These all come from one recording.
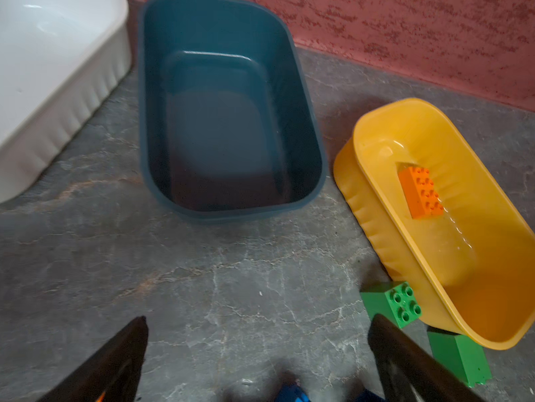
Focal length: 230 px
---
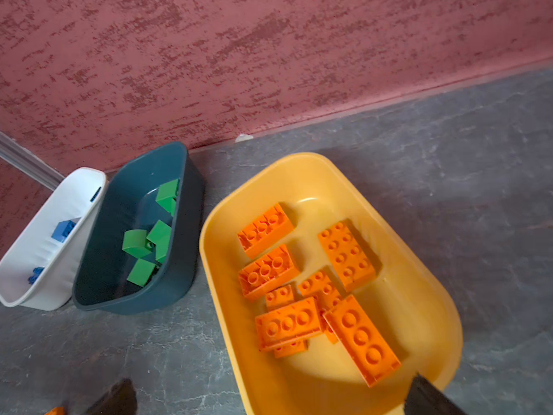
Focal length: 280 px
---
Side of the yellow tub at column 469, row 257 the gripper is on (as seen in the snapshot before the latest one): left
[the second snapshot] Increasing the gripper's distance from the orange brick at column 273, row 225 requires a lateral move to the left.
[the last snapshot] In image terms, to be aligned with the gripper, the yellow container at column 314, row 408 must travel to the left.
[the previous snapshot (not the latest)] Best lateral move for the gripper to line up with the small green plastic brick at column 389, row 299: right.
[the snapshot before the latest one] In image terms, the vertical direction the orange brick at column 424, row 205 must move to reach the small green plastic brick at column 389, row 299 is down.
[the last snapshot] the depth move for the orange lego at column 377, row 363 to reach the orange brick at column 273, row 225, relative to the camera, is farther
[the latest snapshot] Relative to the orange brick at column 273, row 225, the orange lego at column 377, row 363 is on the right in the image.
